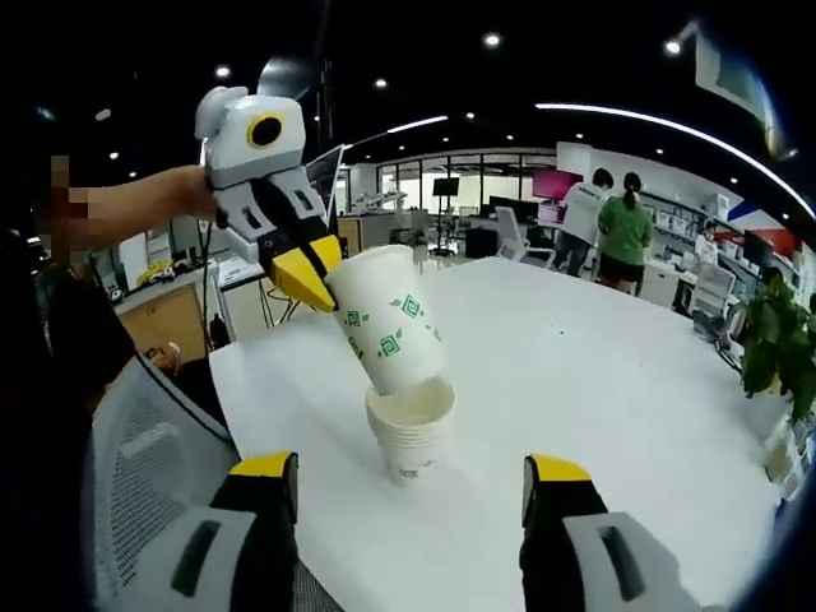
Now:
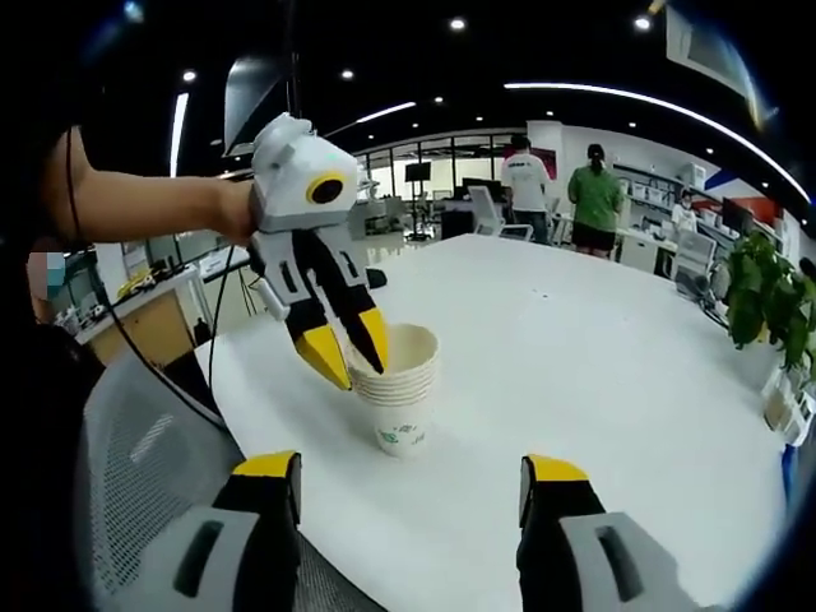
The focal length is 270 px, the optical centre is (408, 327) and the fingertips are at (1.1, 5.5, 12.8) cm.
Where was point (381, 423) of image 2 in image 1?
[392, 460]
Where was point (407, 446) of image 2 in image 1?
[415, 482]
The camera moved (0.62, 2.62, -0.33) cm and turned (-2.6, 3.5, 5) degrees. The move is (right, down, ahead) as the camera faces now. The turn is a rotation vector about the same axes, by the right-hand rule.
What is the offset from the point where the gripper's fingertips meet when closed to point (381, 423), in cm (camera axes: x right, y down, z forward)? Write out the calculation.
In image 1: (392, 460)
Lens distortion: too large to triangulate
Estimated depth ~ 21.5 cm
Right of the camera ~ -2.3 cm
Down from the camera ~ 8.1 cm
Offset = (right, down, depth) - fingertips = (-2.3, 8.1, 21.5) - (1.1, 5.5, 12.8) = (-3.4, 2.6, 8.7) cm
Between the fingers? no
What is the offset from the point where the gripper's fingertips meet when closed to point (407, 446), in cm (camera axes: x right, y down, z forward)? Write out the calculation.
In image 1: (415, 482)
Lens distortion: too large to triangulate
Estimated depth ~ 23.1 cm
Right of the camera ~ -0.1 cm
Down from the camera ~ 11.0 cm
Offset = (right, down, depth) - fingertips = (-0.1, 11.0, 23.1) - (1.1, 5.5, 12.8) = (-1.2, 5.5, 10.3) cm
Between the fingers? no
